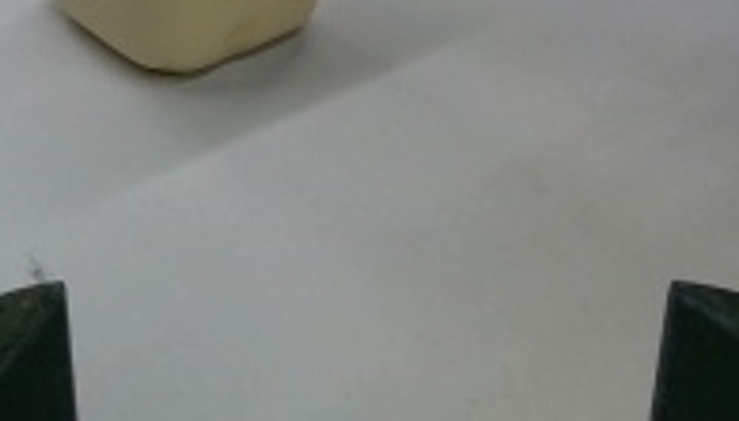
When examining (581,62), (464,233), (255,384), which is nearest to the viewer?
(255,384)

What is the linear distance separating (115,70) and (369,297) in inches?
5.08

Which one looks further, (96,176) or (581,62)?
(581,62)

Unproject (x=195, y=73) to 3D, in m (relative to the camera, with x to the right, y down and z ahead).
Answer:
(-0.062, -0.048, 0.290)

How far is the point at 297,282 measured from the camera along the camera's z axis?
0.733ft

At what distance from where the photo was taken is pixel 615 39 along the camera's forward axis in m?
0.36

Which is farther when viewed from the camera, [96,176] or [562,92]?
[562,92]

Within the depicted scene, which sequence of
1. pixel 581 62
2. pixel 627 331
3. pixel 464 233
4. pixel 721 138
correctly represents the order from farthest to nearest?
pixel 581 62
pixel 721 138
pixel 464 233
pixel 627 331

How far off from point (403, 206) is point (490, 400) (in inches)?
2.85

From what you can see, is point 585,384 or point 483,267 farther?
point 483,267

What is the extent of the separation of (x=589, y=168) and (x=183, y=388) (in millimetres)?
161

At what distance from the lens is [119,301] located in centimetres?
20.7

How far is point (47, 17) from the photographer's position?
30.2 centimetres

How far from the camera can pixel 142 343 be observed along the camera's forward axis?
198 mm

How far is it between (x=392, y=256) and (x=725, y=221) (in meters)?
0.12

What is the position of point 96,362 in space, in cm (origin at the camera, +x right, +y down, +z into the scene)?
(-6.6, 3.6, 19.2)

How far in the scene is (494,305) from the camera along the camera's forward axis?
0.23 meters

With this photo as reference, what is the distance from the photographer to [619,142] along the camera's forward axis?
0.30 m

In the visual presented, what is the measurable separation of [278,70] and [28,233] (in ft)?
0.38

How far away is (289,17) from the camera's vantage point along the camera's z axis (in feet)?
0.99

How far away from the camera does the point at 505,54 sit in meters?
0.33

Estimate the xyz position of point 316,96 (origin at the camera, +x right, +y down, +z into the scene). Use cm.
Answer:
(-1.9, -3.9, 29.2)

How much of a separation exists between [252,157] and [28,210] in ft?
0.23
